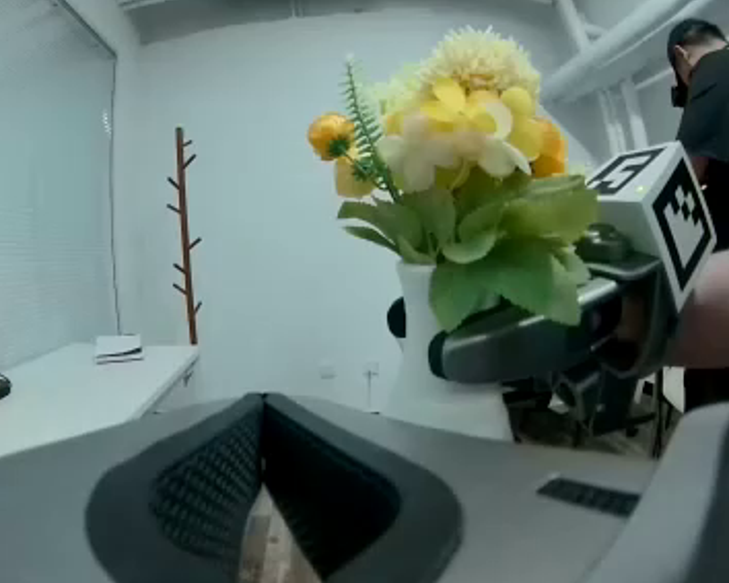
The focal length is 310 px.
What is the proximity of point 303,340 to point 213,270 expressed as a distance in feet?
2.300

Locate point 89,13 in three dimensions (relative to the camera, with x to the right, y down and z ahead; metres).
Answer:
(-1.393, -1.530, 0.821)

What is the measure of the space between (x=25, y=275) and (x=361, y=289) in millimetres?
1709

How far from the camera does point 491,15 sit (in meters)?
1.965

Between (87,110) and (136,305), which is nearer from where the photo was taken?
(87,110)

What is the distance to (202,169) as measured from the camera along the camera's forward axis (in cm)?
162.6

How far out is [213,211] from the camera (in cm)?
166.9

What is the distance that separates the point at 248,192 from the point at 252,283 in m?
0.558

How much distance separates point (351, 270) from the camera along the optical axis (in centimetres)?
188.6

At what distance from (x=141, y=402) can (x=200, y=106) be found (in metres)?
1.830

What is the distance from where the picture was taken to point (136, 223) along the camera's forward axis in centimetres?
155.9

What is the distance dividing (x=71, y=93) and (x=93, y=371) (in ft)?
4.453

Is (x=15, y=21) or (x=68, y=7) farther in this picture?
(x=68, y=7)

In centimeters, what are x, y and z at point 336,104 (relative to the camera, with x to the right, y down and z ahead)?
(-11.7, -117.2, 176.1)

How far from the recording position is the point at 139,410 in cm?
62.6

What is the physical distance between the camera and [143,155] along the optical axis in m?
1.521

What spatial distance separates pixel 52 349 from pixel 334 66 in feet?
7.434

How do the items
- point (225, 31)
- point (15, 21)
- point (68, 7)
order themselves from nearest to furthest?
point (15, 21), point (68, 7), point (225, 31)

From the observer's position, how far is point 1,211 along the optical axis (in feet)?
1.884

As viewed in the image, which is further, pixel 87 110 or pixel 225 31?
pixel 225 31

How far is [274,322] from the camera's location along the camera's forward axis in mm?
1834

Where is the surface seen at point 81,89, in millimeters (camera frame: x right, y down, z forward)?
(-1377, -1019, 919)

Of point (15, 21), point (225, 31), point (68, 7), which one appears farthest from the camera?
point (225, 31)
